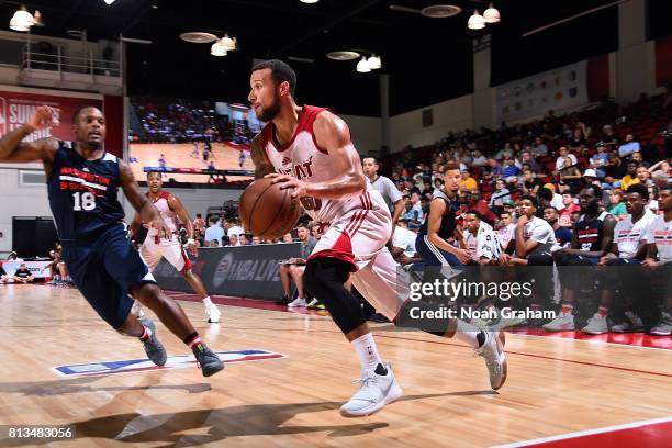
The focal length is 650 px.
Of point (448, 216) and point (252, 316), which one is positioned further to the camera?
point (252, 316)

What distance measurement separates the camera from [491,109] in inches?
806

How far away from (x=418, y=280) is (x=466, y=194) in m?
6.86

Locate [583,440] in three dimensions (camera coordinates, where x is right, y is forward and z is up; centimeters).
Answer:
(100, 260, -87)

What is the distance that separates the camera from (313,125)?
3213mm

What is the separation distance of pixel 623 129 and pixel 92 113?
1352 centimetres

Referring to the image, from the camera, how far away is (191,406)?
3354 millimetres

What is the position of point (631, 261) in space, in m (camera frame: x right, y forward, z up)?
(3.02, 6.59, -0.39)

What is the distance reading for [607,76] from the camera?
675 inches

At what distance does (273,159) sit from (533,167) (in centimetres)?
1168

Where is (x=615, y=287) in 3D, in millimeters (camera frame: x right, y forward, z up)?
(2793, 6465, -631)

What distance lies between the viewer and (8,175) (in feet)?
67.3

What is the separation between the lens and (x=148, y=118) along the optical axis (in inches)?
831

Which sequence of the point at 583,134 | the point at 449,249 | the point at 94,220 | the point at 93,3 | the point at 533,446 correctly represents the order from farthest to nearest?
the point at 93,3 → the point at 583,134 → the point at 449,249 → the point at 94,220 → the point at 533,446

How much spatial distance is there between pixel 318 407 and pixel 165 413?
77cm

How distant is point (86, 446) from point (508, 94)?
745 inches

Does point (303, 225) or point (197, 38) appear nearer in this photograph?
point (303, 225)

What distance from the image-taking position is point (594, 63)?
17.4 meters

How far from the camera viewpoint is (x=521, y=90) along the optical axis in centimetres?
1938

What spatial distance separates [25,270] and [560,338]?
18.4 meters

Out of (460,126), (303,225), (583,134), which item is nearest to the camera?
(303,225)

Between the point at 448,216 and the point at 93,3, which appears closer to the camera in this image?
the point at 448,216

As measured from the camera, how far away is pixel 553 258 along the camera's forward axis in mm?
7344
